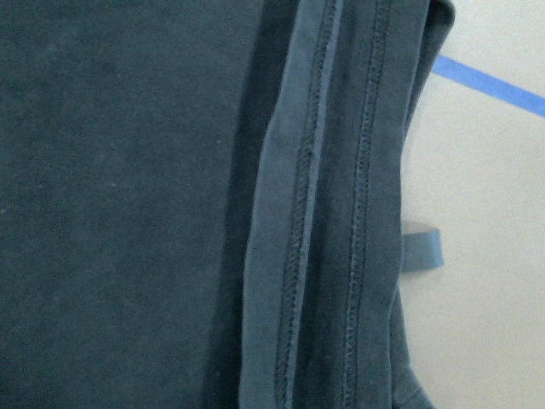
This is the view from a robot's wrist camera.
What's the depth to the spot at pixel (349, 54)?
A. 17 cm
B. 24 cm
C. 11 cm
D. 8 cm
A.
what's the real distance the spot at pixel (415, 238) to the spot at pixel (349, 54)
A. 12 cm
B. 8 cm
B.
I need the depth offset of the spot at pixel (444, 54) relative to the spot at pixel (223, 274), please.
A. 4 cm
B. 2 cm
A.
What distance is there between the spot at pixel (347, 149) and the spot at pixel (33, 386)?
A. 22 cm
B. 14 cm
B.
